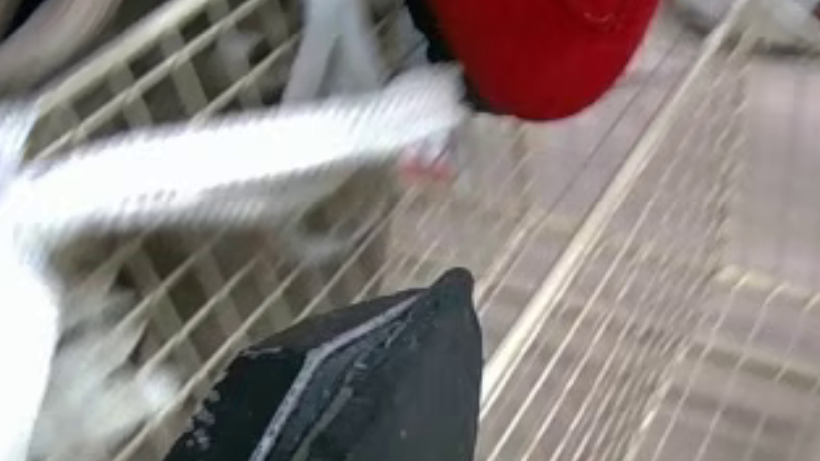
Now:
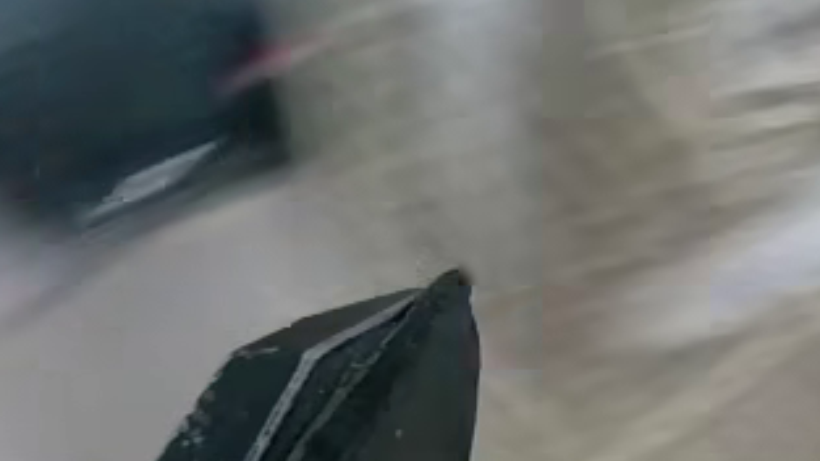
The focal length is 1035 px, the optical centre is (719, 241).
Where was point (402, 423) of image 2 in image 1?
on the gripper
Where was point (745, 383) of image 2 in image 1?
out of view
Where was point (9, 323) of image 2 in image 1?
out of view
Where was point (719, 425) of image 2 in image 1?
out of view
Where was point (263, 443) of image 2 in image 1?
on the gripper
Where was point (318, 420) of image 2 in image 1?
on the gripper
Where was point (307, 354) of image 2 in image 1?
on the gripper
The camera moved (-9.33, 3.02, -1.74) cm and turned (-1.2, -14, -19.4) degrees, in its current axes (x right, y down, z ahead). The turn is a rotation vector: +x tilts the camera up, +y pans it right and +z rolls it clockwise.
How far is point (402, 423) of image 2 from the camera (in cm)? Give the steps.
In image 1: it moves with the camera, so can't triangulate
Estimated depth ≈ 7.6 cm
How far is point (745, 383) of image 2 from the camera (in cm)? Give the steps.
In image 1: out of view, so can't triangulate
Estimated depth ≈ 31.0 cm
